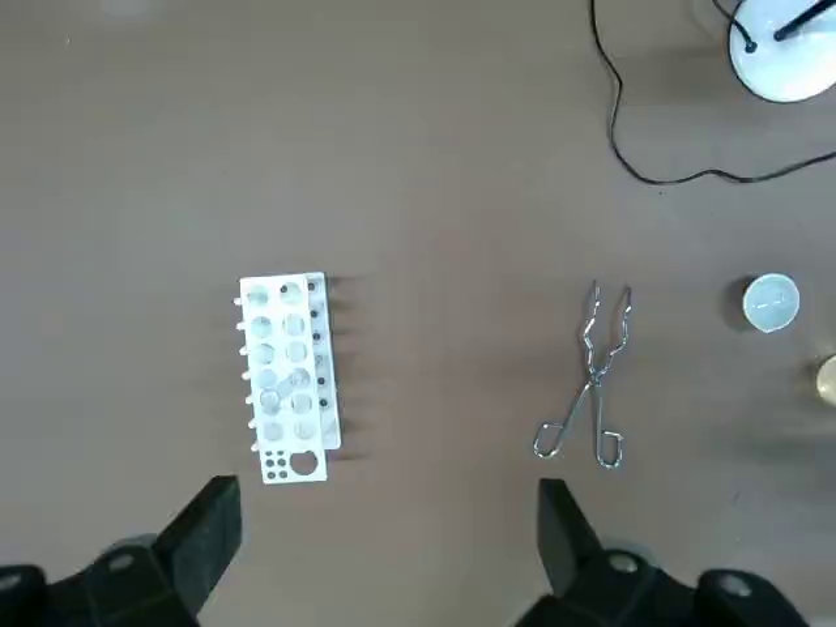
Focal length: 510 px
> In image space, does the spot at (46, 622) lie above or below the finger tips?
below
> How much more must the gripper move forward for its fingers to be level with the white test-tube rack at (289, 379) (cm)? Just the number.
36.9
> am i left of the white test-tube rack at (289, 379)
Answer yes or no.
no
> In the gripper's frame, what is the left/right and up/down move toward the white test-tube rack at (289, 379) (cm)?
left: 13.5, then down: 5.8
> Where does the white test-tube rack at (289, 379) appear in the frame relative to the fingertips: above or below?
above
